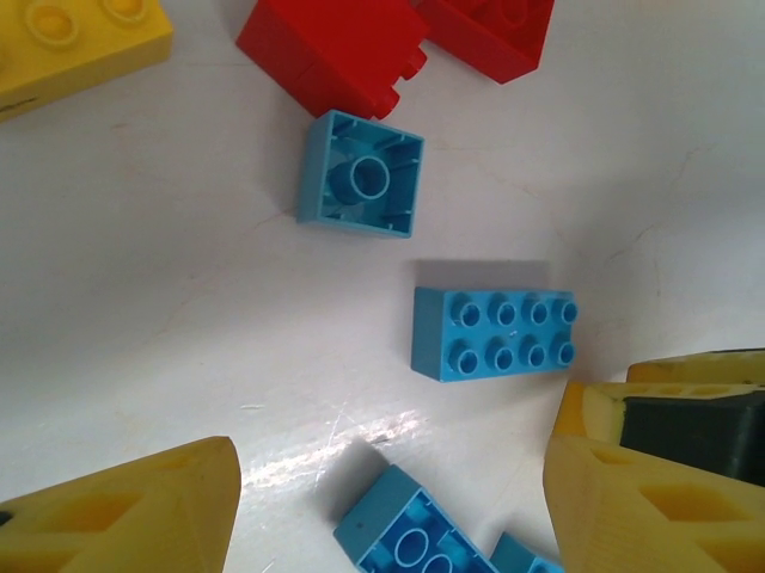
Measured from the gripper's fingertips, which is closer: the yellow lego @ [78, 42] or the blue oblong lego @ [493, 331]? The blue oblong lego
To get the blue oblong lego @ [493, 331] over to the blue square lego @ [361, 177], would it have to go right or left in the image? Left
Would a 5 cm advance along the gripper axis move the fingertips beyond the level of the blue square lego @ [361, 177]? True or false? False
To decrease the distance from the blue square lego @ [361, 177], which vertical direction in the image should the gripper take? Up
